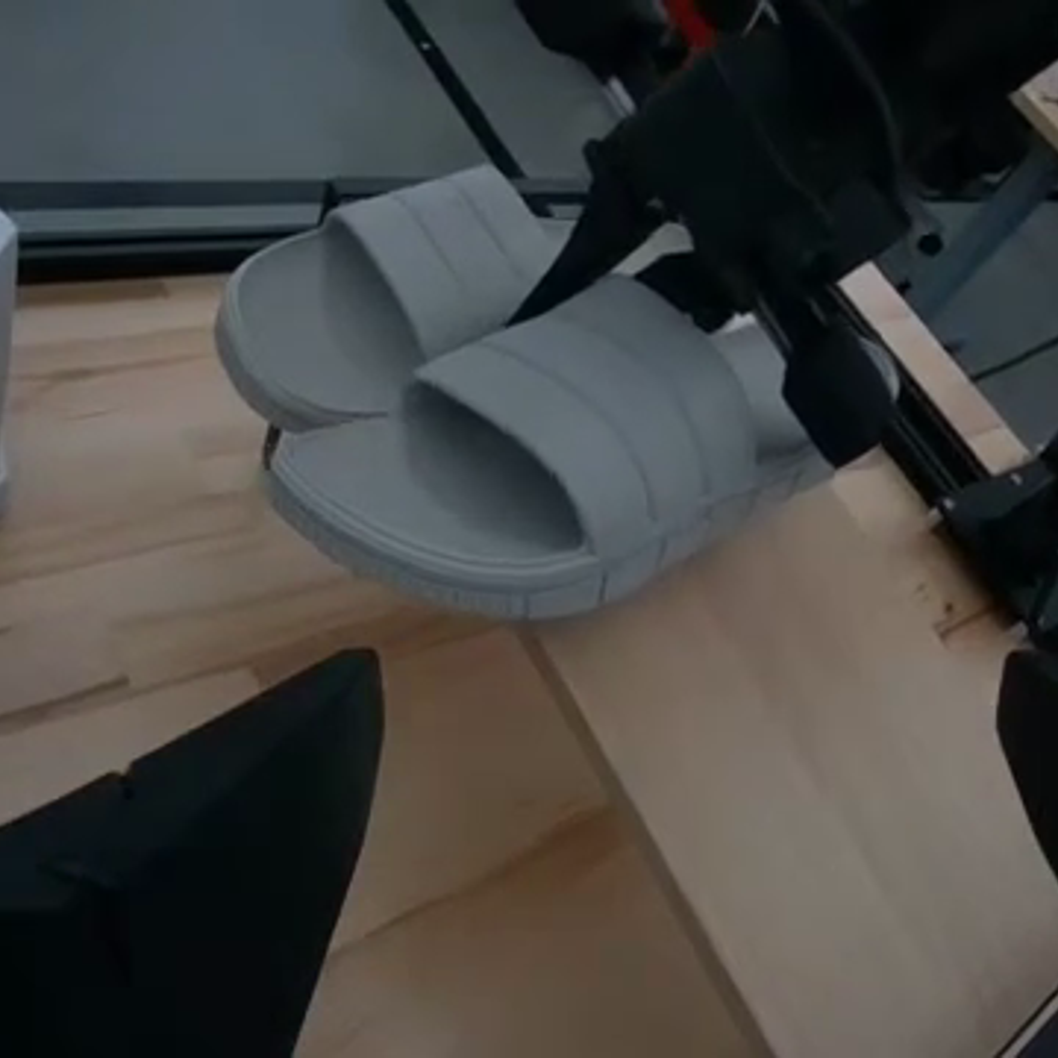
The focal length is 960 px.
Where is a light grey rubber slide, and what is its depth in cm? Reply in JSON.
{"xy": [589, 439], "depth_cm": 28.7}
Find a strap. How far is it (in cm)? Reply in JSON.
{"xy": [454, 239], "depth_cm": 37.3}
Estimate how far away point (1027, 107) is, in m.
1.84
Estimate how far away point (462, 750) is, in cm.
47.6
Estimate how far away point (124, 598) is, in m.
0.44
